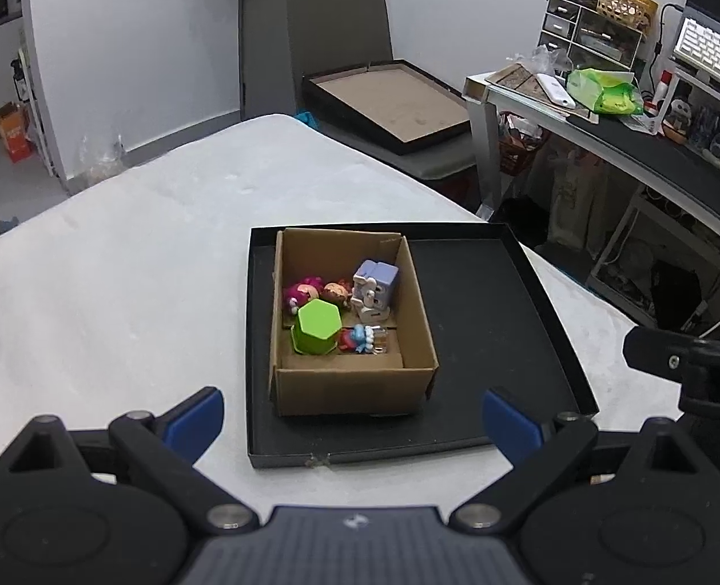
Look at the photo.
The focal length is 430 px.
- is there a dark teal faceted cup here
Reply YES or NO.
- NO
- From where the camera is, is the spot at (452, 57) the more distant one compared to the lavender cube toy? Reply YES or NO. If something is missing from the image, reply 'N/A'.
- YES
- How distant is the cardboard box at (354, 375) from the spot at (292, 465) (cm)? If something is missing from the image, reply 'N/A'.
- 11.5cm
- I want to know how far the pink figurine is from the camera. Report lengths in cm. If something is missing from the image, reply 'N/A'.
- 48.7cm
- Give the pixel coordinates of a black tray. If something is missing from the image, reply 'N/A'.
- (503, 321)
